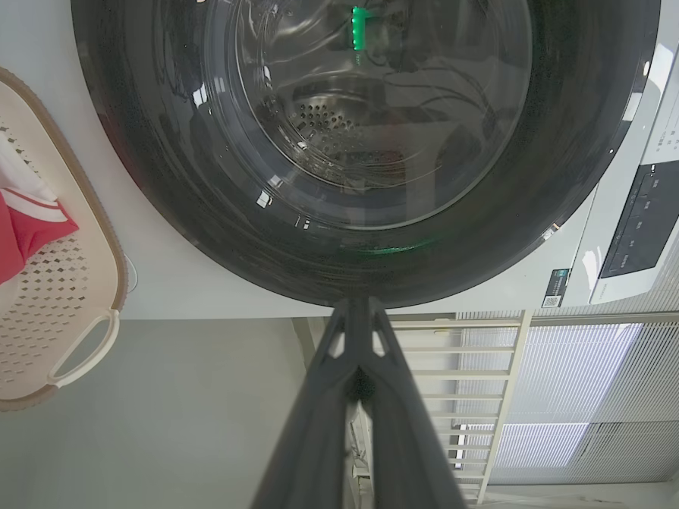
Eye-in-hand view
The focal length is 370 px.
The distance from the camera to the spot at (2, 163) is thirty-nine centimetres.
Seen from the camera, the spot at (470, 466) lies at a depth of two hundred seven centimetres.
Between the spot at (67, 499) and the spot at (426, 343), the greater distance from the camera belongs to the spot at (426, 343).
The distance between the lens and the spot at (271, 138) is forty-two centimetres.
Measured from the camera, the closer of the spot at (238, 90) and the spot at (538, 293) is the spot at (238, 90).
